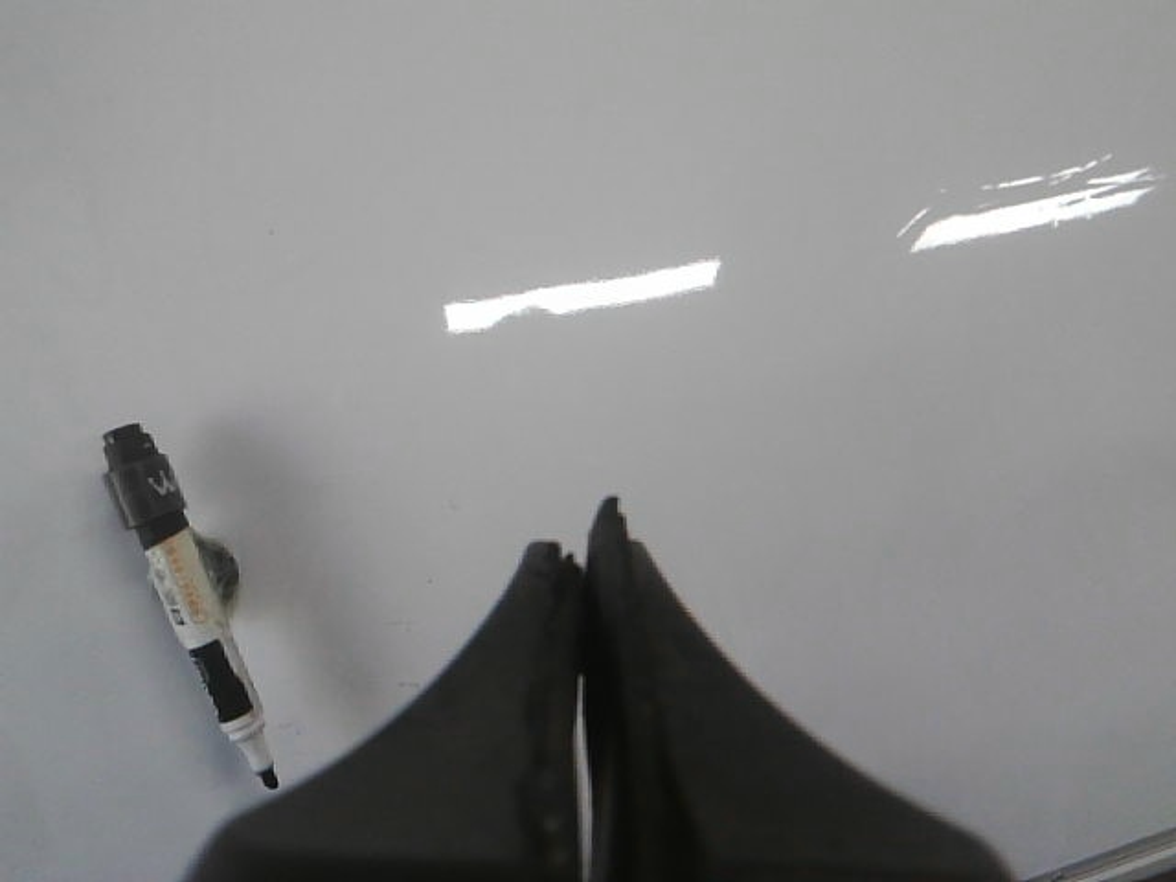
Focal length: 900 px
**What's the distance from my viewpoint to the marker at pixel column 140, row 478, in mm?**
About 311 millimeters.

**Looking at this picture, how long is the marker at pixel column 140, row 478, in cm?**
About 13.2 centimeters.

